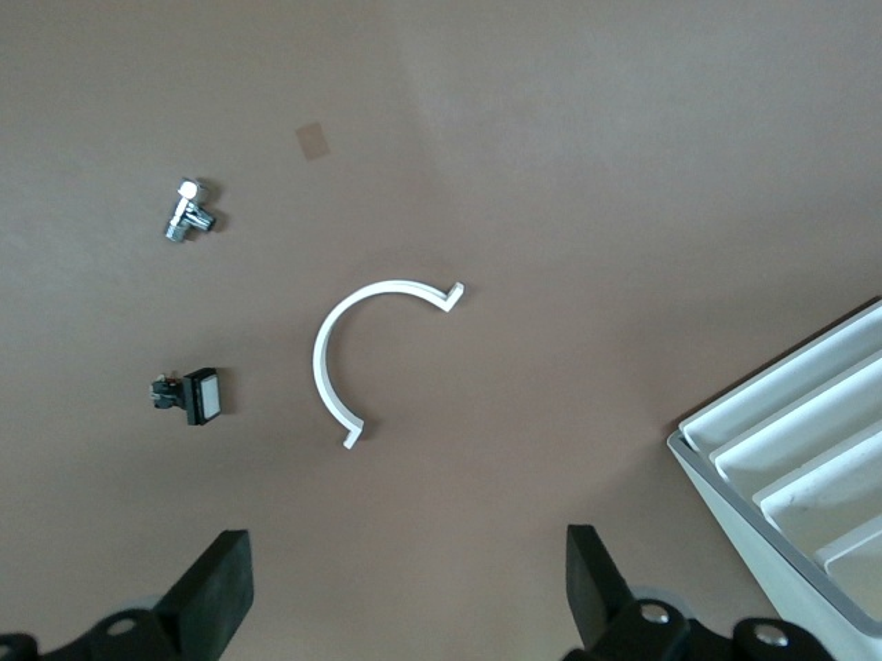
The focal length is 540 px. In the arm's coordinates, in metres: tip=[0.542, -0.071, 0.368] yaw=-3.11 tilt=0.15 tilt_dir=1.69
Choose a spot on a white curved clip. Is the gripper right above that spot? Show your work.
White curved clip: pixel (430, 295)
Going straight down, the gripper lands at: (428, 309)
Gap right in the picture ≈ 0.003 m
Gap up in the picture ≈ 0.017 m
Picture right, in the arm's axes = (cos(yaw), sin(yaw)) = (cos(-3.11), sin(-3.11)) = (-1.000, -0.032)
Picture up, in the arm's axes = (-sin(yaw), cos(yaw)) = (0.032, -1.000)
Move = gap right · picture right + gap up · picture up = 0.003 · (-1.000, -0.032) + 0.017 · (0.032, -1.000) = (-0.002, -0.017) m
New position = tip + move = (0.542, -0.071) + (-0.002, -0.017) = (0.540, -0.088) m
Distance to move = √((-0.002)² + (-0.017)²) = 0.017 m
Lined up (within 0.02 m)? 0.017 < 0.02, so yes
